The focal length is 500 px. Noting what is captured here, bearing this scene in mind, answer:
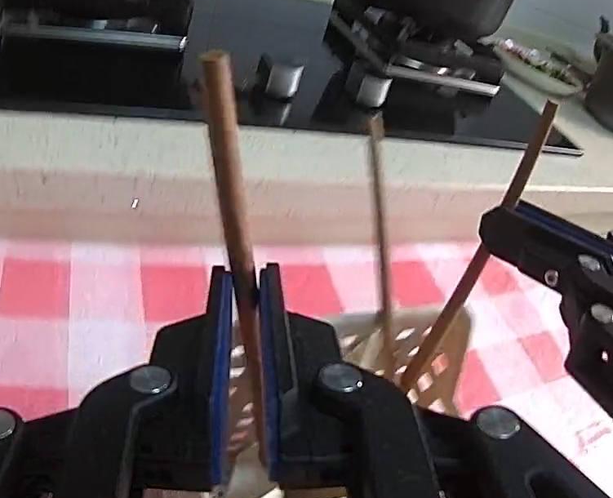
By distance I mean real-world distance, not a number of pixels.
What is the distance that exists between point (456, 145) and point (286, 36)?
10.81 inches

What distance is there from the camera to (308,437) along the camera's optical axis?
81 mm

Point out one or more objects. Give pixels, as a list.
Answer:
- black glass gas hob [86, 79]

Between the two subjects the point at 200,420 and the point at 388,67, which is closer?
the point at 200,420

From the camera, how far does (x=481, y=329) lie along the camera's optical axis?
18.31 inches

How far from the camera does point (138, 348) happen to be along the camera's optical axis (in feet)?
1.137

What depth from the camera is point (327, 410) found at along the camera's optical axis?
8.6cm

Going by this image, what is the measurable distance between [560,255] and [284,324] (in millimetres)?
102

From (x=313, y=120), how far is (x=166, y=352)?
0.397 metres

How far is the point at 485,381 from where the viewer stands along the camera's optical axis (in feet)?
1.373

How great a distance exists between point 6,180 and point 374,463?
0.331m

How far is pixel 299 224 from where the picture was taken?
0.447 m

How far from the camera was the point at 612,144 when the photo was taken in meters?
0.742

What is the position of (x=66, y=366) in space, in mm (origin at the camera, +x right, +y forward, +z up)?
(-161, 315, -87)

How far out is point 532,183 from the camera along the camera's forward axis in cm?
52.1

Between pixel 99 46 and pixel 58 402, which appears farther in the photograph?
pixel 99 46

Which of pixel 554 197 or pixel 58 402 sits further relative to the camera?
pixel 554 197

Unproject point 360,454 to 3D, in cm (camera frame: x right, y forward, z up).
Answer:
(0.9, 7.5, -3.3)
